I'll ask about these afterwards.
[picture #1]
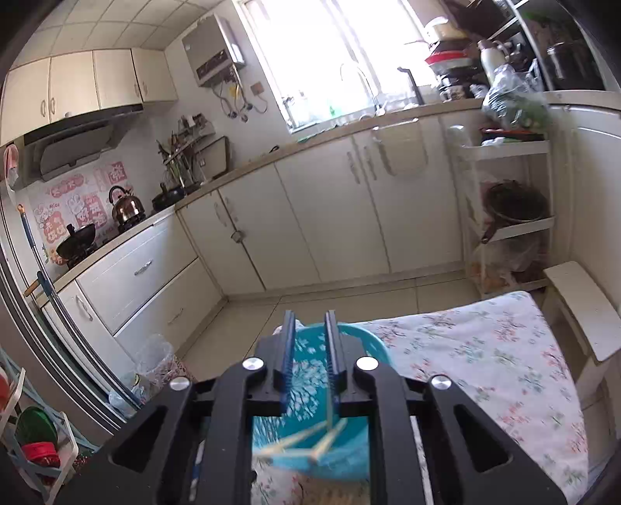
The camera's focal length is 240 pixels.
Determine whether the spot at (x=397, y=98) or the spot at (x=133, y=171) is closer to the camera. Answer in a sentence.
Between the spot at (x=397, y=98) and the spot at (x=133, y=171), the one that comes first in depth is the spot at (x=397, y=98).
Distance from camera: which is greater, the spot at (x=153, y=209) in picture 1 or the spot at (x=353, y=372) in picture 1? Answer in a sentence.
Seen from the camera, of the spot at (x=153, y=209) in picture 1 and the spot at (x=353, y=372) in picture 1 the further one is the spot at (x=153, y=209) in picture 1.
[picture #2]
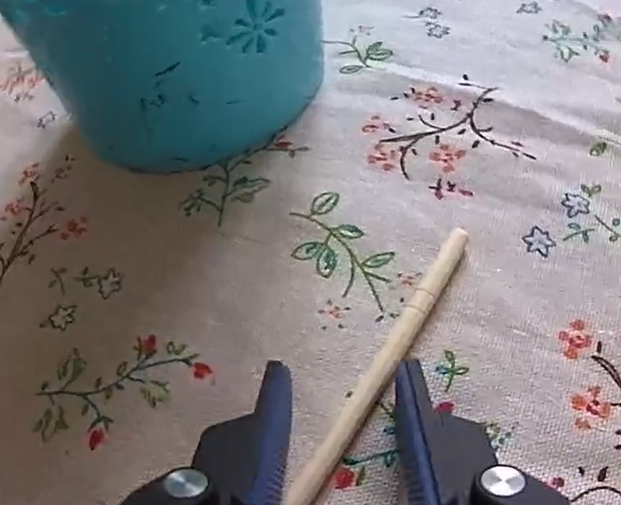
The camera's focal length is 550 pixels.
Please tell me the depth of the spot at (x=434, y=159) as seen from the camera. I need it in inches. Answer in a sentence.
The distance from the camera to the spot at (x=434, y=159) comes out to 6.6 inches.
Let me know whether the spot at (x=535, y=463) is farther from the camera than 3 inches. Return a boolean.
true
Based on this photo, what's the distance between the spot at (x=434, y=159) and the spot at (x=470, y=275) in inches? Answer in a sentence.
The actual distance between the spot at (x=434, y=159) and the spot at (x=470, y=275) is close to 1.7 inches.
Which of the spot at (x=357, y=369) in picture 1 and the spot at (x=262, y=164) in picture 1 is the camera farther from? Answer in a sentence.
Of the spot at (x=357, y=369) in picture 1 and the spot at (x=262, y=164) in picture 1, the one with the larger depth is the spot at (x=262, y=164) in picture 1.
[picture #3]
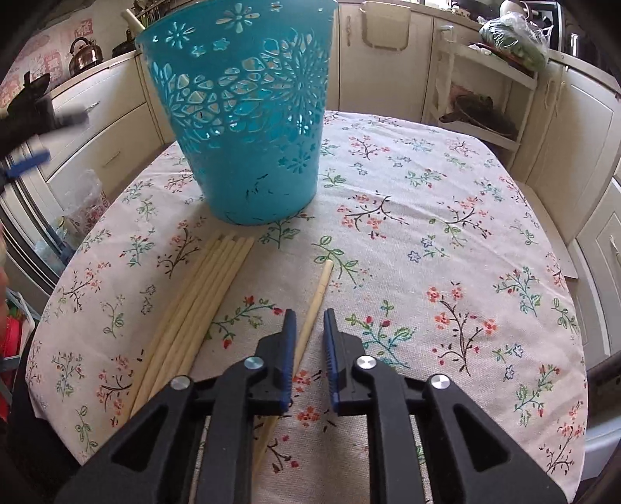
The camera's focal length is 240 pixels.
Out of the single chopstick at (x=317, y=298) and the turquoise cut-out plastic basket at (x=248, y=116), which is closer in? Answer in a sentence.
Of the single chopstick at (x=317, y=298) and the turquoise cut-out plastic basket at (x=248, y=116), the lower depth value goes to the turquoise cut-out plastic basket.
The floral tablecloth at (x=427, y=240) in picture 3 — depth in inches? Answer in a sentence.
The floral tablecloth at (x=427, y=240) in picture 3 lies at roughly 6.4 inches from the camera.
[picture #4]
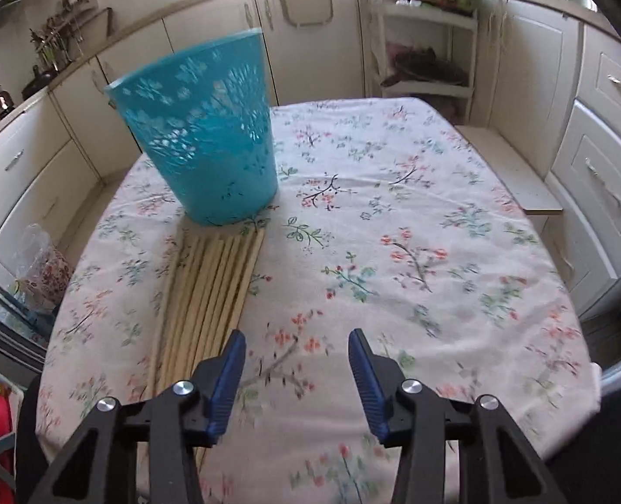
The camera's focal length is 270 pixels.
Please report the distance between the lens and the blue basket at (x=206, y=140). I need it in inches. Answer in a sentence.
Along the camera's viewing axis, the blue basket at (x=206, y=140) is 6.6 inches out.
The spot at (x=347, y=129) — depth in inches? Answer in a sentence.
From the lens, the spot at (x=347, y=129) is about 12.9 inches away.
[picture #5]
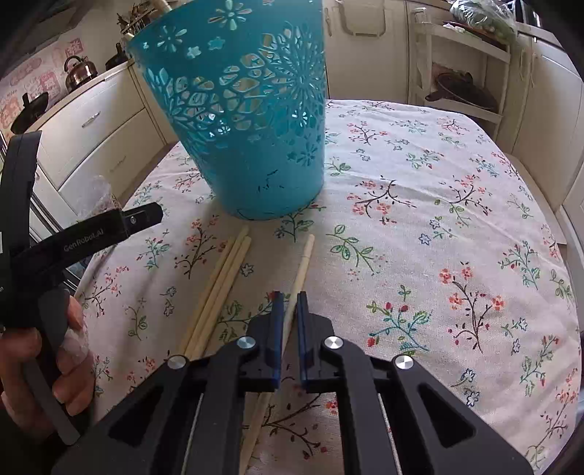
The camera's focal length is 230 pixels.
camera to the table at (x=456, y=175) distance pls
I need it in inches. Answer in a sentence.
Along the camera's viewing axis, the table at (x=456, y=175) is 6.8 inches out.
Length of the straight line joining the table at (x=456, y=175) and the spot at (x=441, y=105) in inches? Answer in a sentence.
Measured in 3D, the distance from the table at (x=456, y=175) to the spot at (x=441, y=105) is 24.3 inches.
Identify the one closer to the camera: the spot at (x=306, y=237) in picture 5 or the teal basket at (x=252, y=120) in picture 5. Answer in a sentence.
Comparing how far the spot at (x=306, y=237) in picture 5 and the teal basket at (x=252, y=120) in picture 5 are from the camera, the nearer is the teal basket at (x=252, y=120) in picture 5.
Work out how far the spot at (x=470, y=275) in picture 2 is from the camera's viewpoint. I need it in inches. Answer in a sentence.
The spot at (x=470, y=275) in picture 2 lies at roughly 5.6 inches from the camera.
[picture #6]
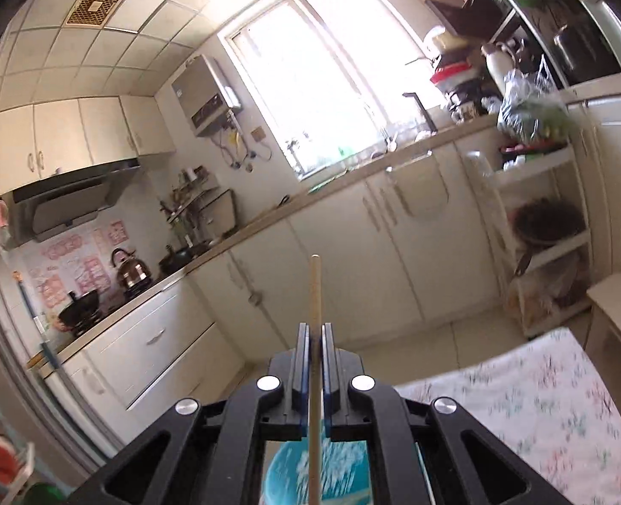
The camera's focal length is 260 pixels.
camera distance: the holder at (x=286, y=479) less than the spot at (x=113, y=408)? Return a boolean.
true
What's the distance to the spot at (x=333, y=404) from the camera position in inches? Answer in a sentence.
Measured from the camera, the spot at (x=333, y=404) is 2.7 inches away.
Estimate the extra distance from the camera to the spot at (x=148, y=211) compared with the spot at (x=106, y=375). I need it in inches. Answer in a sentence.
The range offset of the spot at (x=148, y=211) beyond the spot at (x=106, y=375) is 41.7 inches.
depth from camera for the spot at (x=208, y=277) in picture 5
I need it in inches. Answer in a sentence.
The spot at (x=208, y=277) in picture 5 is at a depth of 5.9 inches.
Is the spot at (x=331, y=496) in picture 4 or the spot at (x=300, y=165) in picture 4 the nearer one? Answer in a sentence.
Between the spot at (x=300, y=165) in picture 4 and the spot at (x=331, y=496) in picture 4, the nearer to the camera turns out to be the spot at (x=331, y=496) in picture 4.
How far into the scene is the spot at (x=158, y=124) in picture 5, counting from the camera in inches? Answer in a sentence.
Measured from the camera, the spot at (x=158, y=124) in picture 5 is 43.7 inches away.
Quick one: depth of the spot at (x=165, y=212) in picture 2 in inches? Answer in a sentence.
The estimated depth of the spot at (x=165, y=212) in picture 2 from the camera is 6.8 inches.
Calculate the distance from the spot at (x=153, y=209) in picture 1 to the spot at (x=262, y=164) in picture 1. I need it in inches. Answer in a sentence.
distance from the spot at (x=153, y=209) in picture 1 to the spot at (x=262, y=164) in picture 1 is roughly 39.7 inches
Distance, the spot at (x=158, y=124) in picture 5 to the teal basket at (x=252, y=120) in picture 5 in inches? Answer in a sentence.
Taking depth into account, the spot at (x=158, y=124) in picture 5 and the teal basket at (x=252, y=120) in picture 5 are 58.9 inches apart.
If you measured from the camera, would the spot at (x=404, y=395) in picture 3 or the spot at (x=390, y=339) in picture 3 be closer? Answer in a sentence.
The spot at (x=404, y=395) in picture 3 and the spot at (x=390, y=339) in picture 3 differ in depth, and the closer of them is the spot at (x=404, y=395) in picture 3.
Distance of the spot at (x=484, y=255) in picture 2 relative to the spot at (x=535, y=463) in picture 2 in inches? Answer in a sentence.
The spot at (x=535, y=463) in picture 2 and the spot at (x=484, y=255) in picture 2 sit about 2.3 inches from each other.
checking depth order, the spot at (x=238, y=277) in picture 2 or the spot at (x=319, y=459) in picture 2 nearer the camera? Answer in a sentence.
From the camera's viewpoint, the closer of the spot at (x=238, y=277) in picture 2 and the spot at (x=319, y=459) in picture 2 is the spot at (x=319, y=459) in picture 2.
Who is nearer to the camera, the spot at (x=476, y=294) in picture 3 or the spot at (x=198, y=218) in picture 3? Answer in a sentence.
Of the spot at (x=198, y=218) in picture 3 and the spot at (x=476, y=294) in picture 3, the one nearer the lens is the spot at (x=476, y=294) in picture 3.
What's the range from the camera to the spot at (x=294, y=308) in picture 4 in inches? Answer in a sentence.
The camera is separated from the spot at (x=294, y=308) in picture 4 by 7.0 inches.
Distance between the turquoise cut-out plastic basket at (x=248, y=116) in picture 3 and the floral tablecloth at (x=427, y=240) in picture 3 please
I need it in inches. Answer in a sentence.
The direct distance between the turquoise cut-out plastic basket at (x=248, y=116) in picture 3 and the floral tablecloth at (x=427, y=240) in picture 3 works out to 5.7 inches.
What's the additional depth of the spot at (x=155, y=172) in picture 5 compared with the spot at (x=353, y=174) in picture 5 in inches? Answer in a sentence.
The extra depth of the spot at (x=155, y=172) in picture 5 over the spot at (x=353, y=174) in picture 5 is 2.8 inches.
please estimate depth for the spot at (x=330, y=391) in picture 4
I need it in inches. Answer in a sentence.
The spot at (x=330, y=391) in picture 4 has a depth from the camera of 5.5 inches.
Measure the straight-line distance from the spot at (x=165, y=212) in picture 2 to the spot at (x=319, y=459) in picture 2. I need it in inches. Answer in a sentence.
The direct distance between the spot at (x=165, y=212) in picture 2 and the spot at (x=319, y=459) in picture 2 works out to 3.7 inches.
